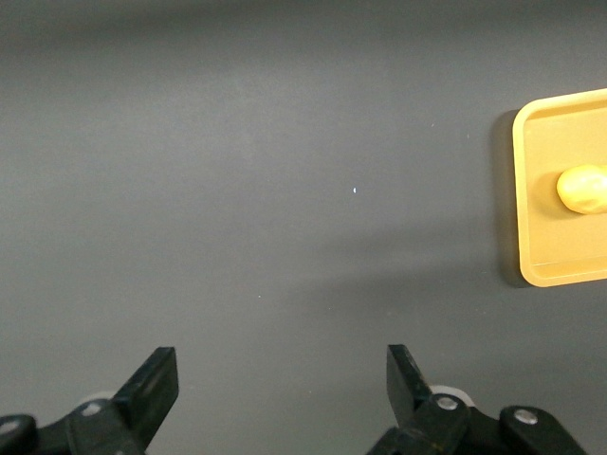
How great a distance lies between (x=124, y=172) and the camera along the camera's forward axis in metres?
0.544

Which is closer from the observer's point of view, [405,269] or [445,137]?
[445,137]

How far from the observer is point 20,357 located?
0.602m

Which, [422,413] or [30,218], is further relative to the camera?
[30,218]

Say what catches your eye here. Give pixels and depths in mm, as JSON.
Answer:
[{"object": "tray", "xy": [531, 256], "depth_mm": 547}, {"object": "potato", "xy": [583, 188], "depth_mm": 490}]

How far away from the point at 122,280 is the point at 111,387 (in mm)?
191

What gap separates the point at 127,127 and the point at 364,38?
1.182 ft

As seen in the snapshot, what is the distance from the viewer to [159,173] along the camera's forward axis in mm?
543

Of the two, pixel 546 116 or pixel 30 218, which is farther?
pixel 30 218

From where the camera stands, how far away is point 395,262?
1.832 ft

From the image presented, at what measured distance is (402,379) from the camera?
4.92 inches

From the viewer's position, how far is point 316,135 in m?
0.528

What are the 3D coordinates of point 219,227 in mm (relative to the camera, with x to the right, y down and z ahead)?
(-131, -5, 556)

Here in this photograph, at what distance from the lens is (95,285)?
1.893ft

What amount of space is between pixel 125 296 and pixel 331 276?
12.87 inches

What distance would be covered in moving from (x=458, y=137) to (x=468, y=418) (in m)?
0.493

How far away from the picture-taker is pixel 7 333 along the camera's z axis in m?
0.594

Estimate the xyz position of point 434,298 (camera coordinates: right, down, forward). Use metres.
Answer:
(0.199, 0.103, 0.567)
